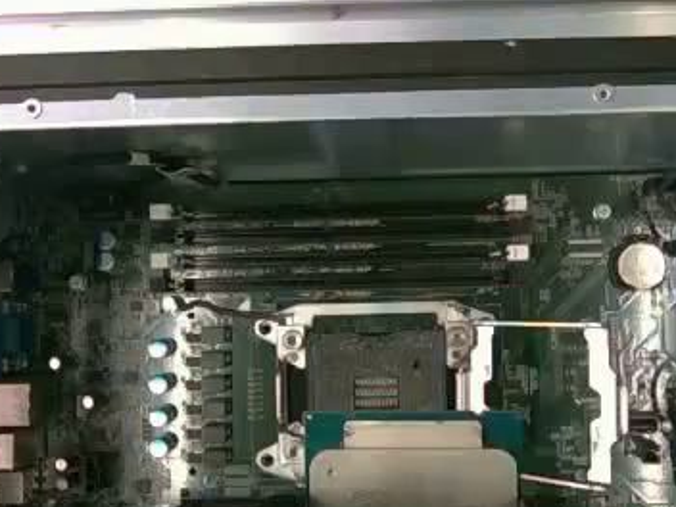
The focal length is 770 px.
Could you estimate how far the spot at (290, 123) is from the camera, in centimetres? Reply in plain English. The estimated depth of the spot at (290, 123) from the camera is 18.9 centimetres.
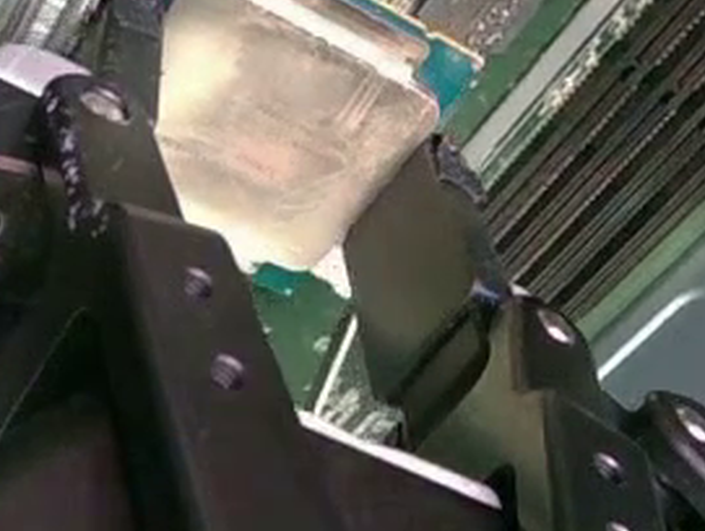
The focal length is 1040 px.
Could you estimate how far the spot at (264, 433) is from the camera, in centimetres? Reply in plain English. The estimated depth of the spot at (264, 433) from the camera is 7.5 centimetres.
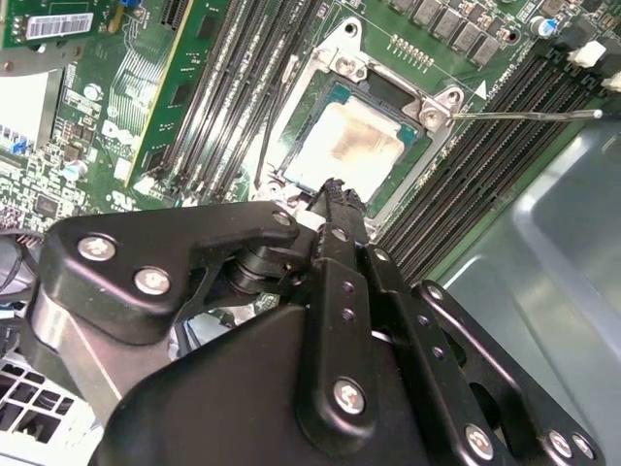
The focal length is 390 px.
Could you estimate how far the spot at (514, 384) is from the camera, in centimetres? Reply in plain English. The estimated depth of the spot at (514, 384) from the camera is 9.4 centimetres.
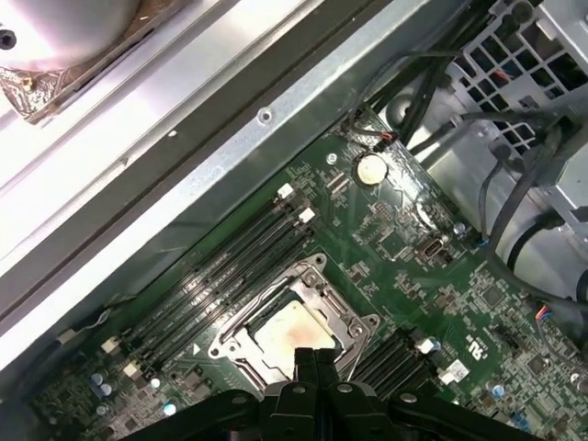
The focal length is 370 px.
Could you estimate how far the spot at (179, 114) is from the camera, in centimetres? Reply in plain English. The estimated depth of the spot at (179, 114) from the camera is 27.1 centimetres.
